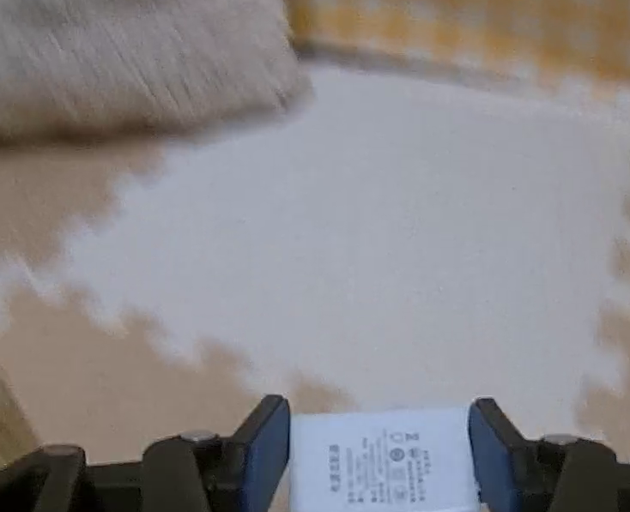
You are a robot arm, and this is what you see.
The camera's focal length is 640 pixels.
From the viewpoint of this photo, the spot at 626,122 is 40cm away.
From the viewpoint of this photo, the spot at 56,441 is 25cm away.
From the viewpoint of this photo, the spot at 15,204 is 38cm away.
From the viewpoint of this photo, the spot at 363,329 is 28cm away.
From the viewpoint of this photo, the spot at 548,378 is 25cm away.
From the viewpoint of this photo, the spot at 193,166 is 39cm away.
